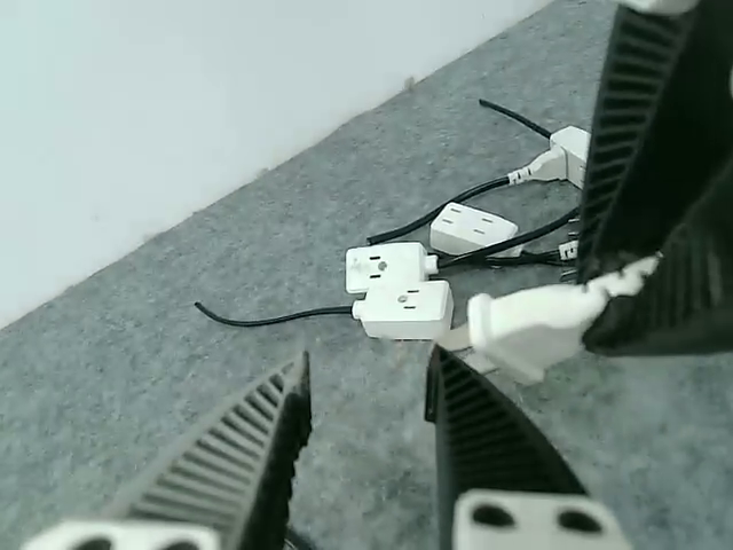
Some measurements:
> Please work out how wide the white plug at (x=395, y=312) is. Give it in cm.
3.1 cm.
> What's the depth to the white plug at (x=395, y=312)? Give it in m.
0.284 m.
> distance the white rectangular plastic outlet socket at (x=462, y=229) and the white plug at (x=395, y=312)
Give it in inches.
2.8 in.
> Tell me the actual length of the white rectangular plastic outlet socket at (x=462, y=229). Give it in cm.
4.3 cm.
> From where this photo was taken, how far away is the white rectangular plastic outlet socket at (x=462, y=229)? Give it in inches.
12.4 in.
